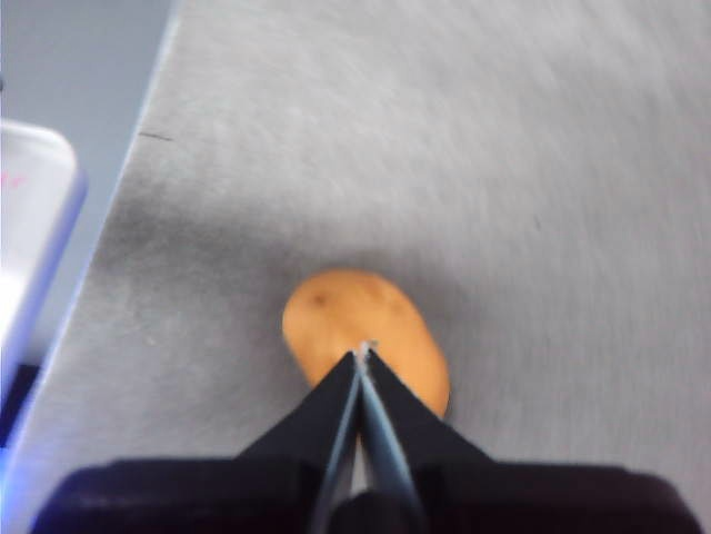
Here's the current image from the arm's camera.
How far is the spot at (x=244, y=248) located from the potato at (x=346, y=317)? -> 90 millimetres.
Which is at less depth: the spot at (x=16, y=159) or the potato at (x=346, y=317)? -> The potato at (x=346, y=317).
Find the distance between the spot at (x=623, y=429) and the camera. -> 272 millimetres.
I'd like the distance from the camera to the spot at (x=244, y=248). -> 277 millimetres.
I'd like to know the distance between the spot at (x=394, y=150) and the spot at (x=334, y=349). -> 152 millimetres.
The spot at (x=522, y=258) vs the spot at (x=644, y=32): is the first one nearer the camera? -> Yes.
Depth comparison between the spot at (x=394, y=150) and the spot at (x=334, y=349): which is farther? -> The spot at (x=394, y=150).
